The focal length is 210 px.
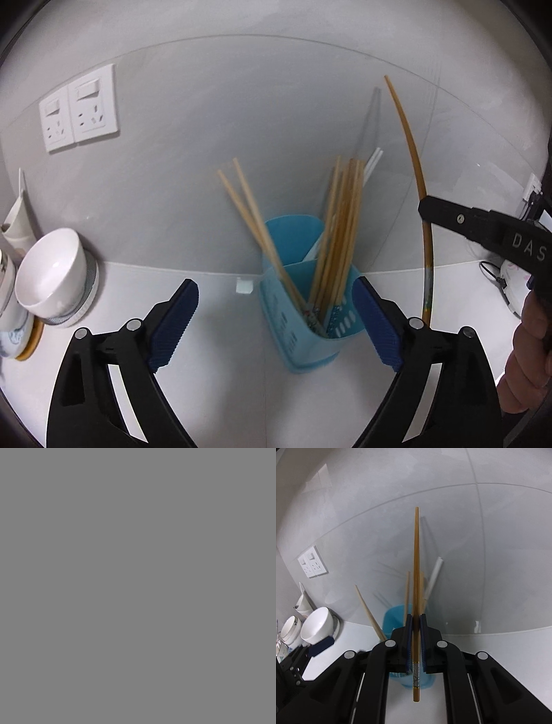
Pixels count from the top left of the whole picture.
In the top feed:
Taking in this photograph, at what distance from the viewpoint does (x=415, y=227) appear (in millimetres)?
300

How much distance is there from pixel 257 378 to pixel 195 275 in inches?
7.57

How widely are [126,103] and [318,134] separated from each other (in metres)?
0.219

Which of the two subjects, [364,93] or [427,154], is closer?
[364,93]

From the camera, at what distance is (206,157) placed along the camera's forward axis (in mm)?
217

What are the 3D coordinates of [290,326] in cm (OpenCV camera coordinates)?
(1.6, 9.7, 18.8)

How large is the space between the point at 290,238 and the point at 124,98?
27.1 cm

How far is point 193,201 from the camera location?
0.827 feet

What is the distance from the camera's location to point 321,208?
26.8 cm

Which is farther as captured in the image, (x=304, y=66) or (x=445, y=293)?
(x=445, y=293)

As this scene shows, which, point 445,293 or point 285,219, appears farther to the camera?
point 445,293

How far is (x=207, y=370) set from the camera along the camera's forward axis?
213mm

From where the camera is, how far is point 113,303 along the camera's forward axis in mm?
259

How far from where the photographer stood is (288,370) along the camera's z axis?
0.740 ft

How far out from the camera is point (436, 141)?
0.672 ft

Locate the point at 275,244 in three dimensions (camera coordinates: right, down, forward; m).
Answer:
(0.002, 0.023, 0.271)

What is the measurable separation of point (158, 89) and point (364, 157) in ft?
0.795
